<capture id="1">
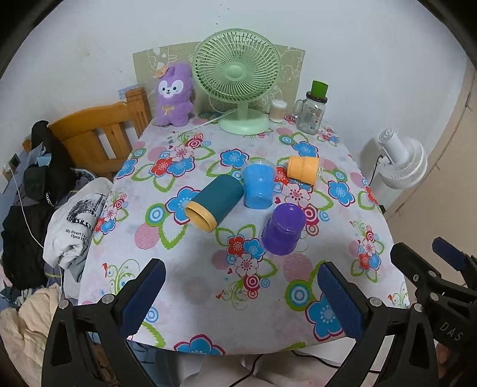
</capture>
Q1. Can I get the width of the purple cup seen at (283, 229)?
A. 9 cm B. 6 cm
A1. B

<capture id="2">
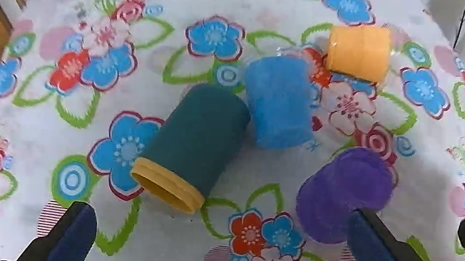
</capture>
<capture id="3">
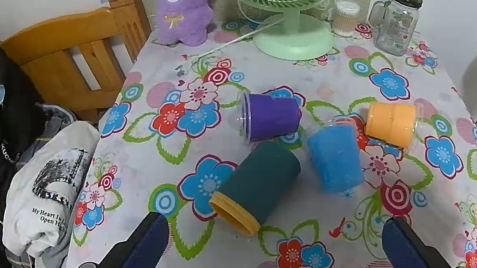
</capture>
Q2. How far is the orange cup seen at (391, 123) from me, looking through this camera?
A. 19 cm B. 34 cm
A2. B

